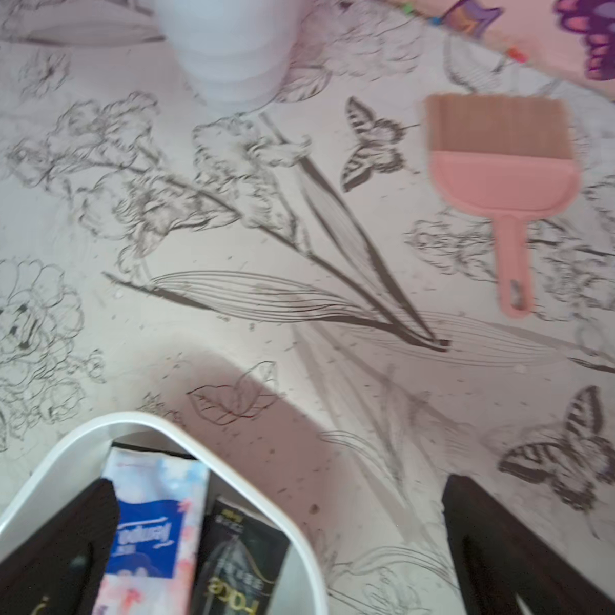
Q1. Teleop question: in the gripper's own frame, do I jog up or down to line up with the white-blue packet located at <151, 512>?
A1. It's down in the gripper's frame.

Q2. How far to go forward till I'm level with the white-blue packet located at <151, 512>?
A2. 5.0 cm along the approach axis.

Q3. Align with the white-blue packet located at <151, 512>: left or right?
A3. Left, no doubt.

